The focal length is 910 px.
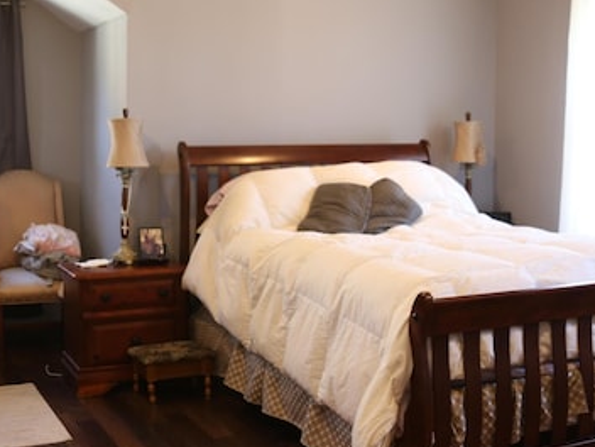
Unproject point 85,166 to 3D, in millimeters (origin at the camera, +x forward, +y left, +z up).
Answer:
(5737, 1356, 362)

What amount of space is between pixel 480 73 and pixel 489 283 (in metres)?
2.98

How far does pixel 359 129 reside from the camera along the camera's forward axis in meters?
5.52

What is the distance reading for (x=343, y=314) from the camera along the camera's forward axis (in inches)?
132

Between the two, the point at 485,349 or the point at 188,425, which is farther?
the point at 188,425

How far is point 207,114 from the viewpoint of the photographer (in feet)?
16.5

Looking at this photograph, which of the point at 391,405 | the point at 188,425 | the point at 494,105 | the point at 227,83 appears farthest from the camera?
the point at 494,105

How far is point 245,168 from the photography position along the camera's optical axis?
197 inches

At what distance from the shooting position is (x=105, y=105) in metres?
5.21

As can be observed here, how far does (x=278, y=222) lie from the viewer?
4.52m

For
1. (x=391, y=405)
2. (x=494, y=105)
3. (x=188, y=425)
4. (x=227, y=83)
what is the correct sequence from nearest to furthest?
(x=391, y=405)
(x=188, y=425)
(x=227, y=83)
(x=494, y=105)

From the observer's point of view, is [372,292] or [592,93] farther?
[592,93]

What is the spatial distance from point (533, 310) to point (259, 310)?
1.24 meters

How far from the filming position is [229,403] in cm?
433

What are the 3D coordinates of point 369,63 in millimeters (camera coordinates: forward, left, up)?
(5520, -431, 964)

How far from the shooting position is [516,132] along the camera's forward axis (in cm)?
583

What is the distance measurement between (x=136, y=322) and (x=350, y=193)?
4.09ft

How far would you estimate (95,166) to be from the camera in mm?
5488

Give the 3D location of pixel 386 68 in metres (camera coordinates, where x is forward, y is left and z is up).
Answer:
(5.58, -0.54, 0.94)

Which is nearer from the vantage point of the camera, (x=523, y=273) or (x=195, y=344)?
(x=523, y=273)

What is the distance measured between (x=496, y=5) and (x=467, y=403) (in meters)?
3.59

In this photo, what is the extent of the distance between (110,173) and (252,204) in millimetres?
1094

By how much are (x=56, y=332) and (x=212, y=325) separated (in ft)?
4.83
